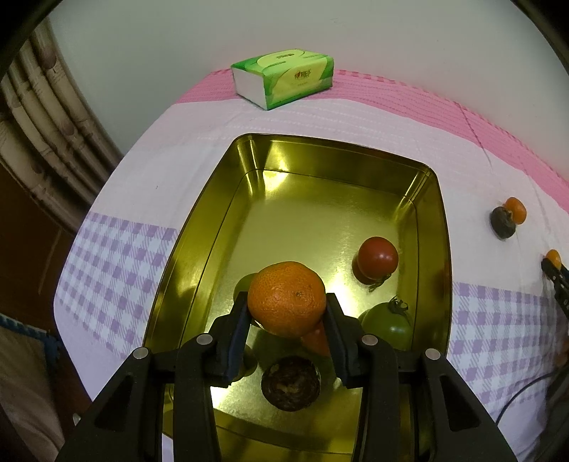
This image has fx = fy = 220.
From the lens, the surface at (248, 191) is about 20 cm away.
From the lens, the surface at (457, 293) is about 14 cm away.
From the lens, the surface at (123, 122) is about 58 cm away.
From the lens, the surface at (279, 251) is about 17 cm away.
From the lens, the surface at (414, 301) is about 15 cm away.
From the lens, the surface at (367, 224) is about 18 cm away.
